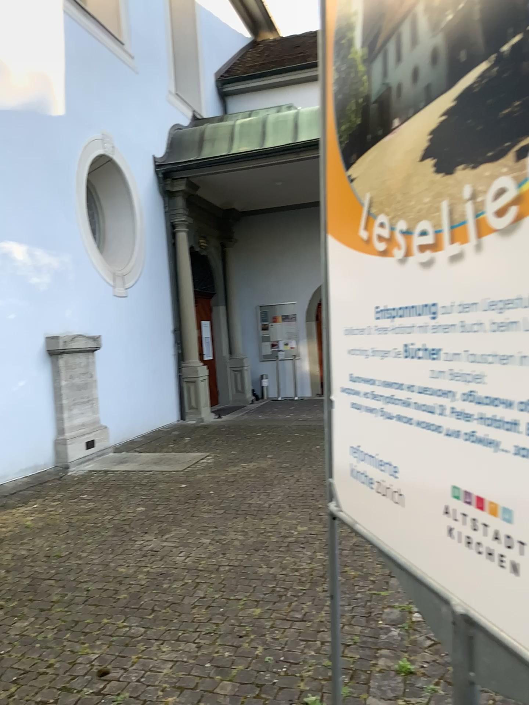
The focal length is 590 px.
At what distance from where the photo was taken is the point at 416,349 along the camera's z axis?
844 mm

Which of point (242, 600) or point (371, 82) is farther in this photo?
point (242, 600)

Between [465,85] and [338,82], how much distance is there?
0.40 m

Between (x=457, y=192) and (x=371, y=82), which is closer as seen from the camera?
(x=457, y=192)

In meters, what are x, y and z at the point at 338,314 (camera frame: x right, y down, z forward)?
(0.14, -0.06, 1.06)

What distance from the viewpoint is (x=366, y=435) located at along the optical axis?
0.99 metres

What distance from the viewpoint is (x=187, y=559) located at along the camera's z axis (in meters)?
3.73

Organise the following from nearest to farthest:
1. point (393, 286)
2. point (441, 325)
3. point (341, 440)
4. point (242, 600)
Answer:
point (441, 325) → point (393, 286) → point (341, 440) → point (242, 600)

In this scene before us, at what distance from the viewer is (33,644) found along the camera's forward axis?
271cm

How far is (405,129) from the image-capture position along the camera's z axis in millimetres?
840

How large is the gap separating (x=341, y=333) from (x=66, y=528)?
166 inches

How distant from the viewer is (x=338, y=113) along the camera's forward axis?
104cm

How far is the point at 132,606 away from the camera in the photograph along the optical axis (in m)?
3.08

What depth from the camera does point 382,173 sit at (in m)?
0.90

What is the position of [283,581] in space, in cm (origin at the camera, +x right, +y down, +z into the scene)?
(11, 132, 328)

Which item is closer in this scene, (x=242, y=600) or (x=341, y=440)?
(x=341, y=440)

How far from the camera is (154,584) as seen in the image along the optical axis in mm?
3355

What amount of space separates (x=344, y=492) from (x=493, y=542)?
15.8 inches

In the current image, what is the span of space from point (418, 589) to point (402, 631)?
209cm

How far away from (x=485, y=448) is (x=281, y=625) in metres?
2.36

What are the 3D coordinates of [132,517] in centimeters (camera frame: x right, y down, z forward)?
(-107, 142, 479)

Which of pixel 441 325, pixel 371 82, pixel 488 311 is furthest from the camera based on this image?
pixel 371 82

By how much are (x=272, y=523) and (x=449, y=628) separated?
3.74 metres
